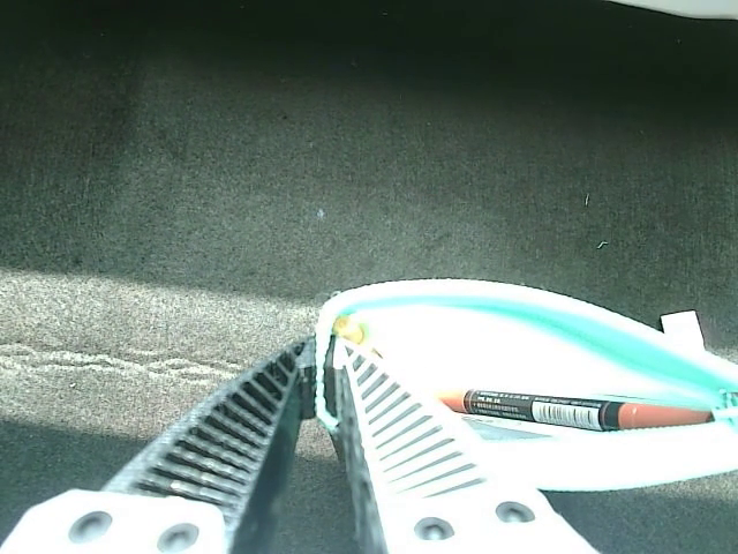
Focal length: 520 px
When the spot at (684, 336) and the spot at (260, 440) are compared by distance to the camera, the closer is the spot at (260, 440).
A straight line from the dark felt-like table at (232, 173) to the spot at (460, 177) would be 4.6 in long.
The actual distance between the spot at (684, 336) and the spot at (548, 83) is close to 6.0 in.
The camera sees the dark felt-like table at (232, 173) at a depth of 10.5 in.
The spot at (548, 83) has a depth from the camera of 10.8 in.
